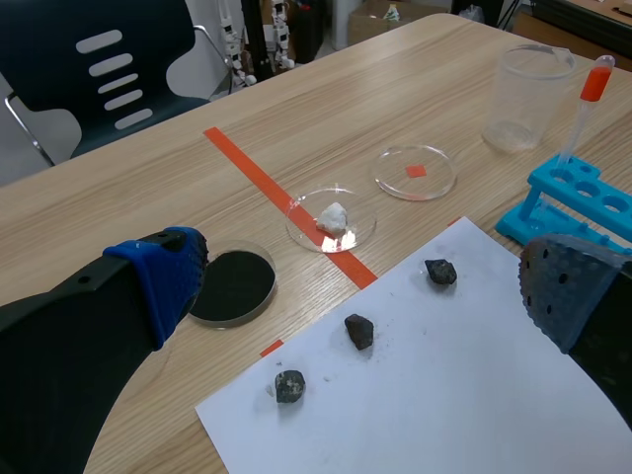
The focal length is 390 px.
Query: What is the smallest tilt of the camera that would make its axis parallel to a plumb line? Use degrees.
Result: 41
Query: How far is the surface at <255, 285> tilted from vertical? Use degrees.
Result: 88
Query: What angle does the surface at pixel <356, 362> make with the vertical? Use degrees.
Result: 89
